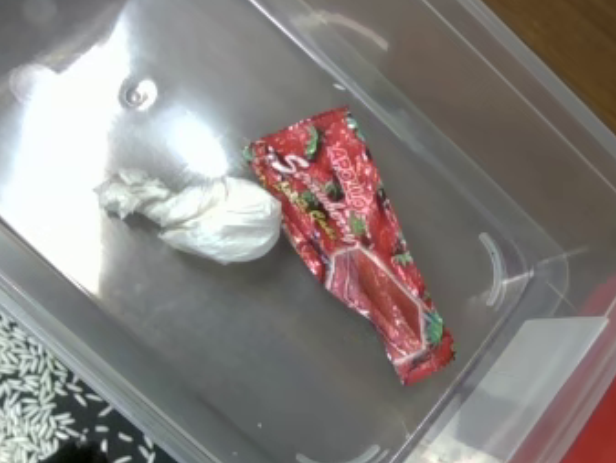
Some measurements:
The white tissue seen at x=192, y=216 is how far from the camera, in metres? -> 0.259 m.
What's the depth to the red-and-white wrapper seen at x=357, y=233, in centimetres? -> 28.4 cm.
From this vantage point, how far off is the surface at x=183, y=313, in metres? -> 0.279 m.
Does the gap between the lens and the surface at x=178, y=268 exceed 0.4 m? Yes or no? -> No.
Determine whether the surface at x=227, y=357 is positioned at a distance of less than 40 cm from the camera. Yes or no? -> Yes.
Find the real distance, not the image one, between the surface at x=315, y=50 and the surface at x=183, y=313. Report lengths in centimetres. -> 15.0 cm.
